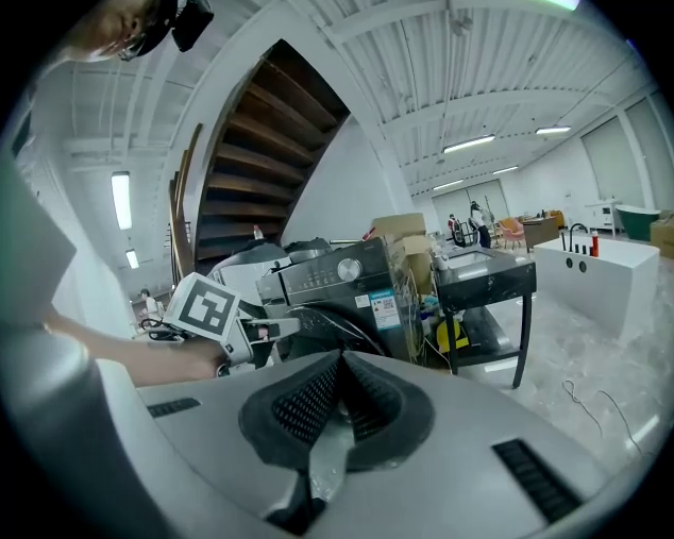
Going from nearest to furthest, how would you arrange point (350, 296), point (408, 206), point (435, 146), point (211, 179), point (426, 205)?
point (350, 296) < point (211, 179) < point (408, 206) < point (435, 146) < point (426, 205)

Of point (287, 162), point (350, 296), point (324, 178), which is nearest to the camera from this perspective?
point (350, 296)

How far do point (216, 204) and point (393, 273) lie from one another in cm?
182.5

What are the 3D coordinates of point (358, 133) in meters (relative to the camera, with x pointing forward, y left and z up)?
(1.738, -0.283, 1.797)

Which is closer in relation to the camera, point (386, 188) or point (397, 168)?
point (386, 188)

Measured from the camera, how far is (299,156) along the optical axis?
1.739m

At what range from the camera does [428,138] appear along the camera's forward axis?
2.724m

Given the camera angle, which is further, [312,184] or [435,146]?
[435,146]

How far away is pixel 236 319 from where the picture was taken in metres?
0.165

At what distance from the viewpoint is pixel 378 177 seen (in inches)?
71.01

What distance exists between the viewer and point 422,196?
492.4 centimetres

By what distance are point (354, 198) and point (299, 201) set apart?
0.820 m

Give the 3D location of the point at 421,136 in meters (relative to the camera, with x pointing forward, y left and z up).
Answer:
(2.620, -1.804, 2.857)

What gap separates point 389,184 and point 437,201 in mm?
4272

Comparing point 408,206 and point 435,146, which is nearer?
point 408,206

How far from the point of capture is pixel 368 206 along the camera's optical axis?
75.69 inches

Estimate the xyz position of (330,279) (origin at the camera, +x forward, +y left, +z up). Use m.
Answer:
(0.493, 0.021, -0.030)

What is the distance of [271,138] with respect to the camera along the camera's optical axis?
1286 millimetres

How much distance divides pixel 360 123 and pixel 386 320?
2.380 metres

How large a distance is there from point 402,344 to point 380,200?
1826 mm

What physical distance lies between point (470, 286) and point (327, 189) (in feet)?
6.429

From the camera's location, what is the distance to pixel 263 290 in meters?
0.679

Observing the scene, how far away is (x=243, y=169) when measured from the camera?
1.360 metres
